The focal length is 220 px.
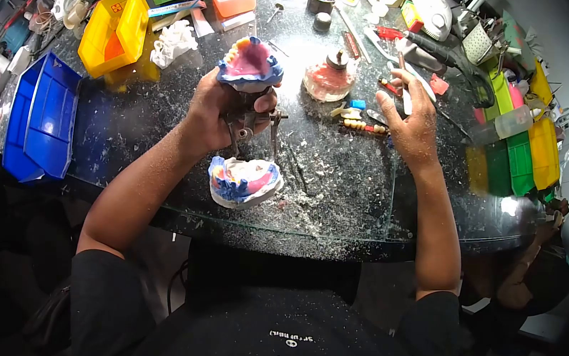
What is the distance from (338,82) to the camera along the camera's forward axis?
266mm

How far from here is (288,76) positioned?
312 mm

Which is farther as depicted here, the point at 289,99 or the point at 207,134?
the point at 289,99

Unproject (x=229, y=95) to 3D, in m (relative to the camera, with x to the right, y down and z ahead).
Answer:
(-0.061, -0.092, 0.229)

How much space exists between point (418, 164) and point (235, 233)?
26.0 centimetres

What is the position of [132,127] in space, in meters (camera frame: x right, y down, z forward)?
(-0.235, -0.076, 0.276)

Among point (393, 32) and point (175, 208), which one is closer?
point (175, 208)

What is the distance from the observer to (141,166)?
0.215 m

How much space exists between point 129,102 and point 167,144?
0.157m

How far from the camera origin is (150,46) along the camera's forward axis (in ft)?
0.958

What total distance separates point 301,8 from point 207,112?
0.997ft

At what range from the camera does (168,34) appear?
27.5 cm

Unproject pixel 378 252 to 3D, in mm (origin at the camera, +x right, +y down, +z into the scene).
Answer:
(143, 113, 300)

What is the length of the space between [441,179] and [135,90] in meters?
0.486

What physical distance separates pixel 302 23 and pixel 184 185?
337 mm

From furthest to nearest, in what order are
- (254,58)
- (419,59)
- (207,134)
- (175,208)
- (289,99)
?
(419,59), (289,99), (175,208), (207,134), (254,58)

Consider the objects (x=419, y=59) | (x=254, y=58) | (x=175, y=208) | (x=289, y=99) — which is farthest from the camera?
(x=419, y=59)

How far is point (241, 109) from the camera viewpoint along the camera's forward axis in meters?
0.227

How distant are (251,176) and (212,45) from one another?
9.98 inches

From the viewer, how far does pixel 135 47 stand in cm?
26.5

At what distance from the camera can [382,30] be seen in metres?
0.328

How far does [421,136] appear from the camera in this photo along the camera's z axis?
239mm
